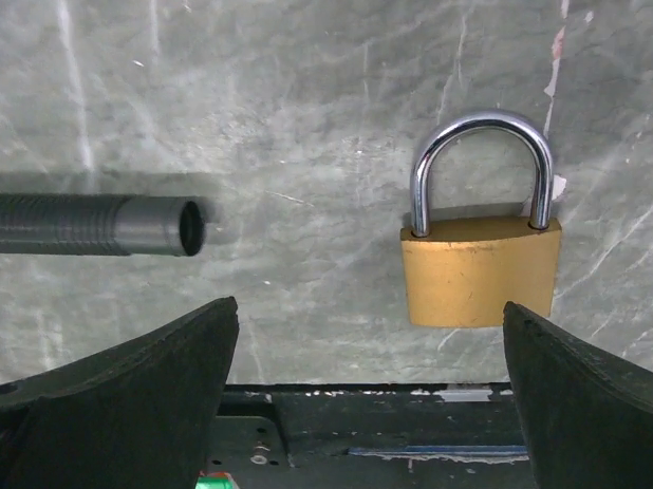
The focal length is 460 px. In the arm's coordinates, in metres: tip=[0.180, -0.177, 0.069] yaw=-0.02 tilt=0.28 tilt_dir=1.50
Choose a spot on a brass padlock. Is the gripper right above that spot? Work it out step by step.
Brass padlock: pixel (480, 261)
Going straight down, the gripper lands at: (372, 216)
Gap right in the image ≈ 0.045 m
Gap up in the image ≈ -0.011 m
Image right, in the arm's axes = (cos(yaw), sin(yaw)) = (cos(-0.02), sin(-0.02)) = (1.000, -0.020)
Image up, in the arm's axes = (-sin(yaw), cos(yaw)) = (0.020, 1.000)
Move = gap right × image right + gap up × image up = 0.045 × (1.000, -0.020) + (-0.011) × (0.020, 1.000) = (0.045, -0.012) m
Target = tip + move = (0.180, -0.177) + (0.045, -0.012) = (0.225, -0.189) m
Distance to move = √(0.045² + (-0.012)²) = 0.047 m
Lined up (within 0.02 m)? 0.047 ≥ 0.02, so no
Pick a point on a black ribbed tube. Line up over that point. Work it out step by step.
Black ribbed tube: pixel (32, 222)
Going straight down, the gripper lands at: (372, 216)
Gap right in the image ≈ -0.137 m
Gap up in the image ≈ 0.005 m
Image right, in the arm's axes = (cos(yaw), sin(yaw)) = (cos(-0.02), sin(-0.02)) = (1.000, -0.020)
Image up, in the arm's axes = (-sin(yaw), cos(yaw)) = (0.020, 1.000)
Move = gap right × image right + gap up × image up = -0.137 × (1.000, -0.020) + 0.005 × (0.020, 1.000) = (-0.137, 0.008) m
Target = tip + move = (0.180, -0.177) + (-0.137, 0.008) = (0.043, -0.169) m
Distance to move = √((-0.137)² + 0.008²) = 0.137 m
Lined up before moving (within 0.02 m)? 0.137 ≥ 0.02, so no
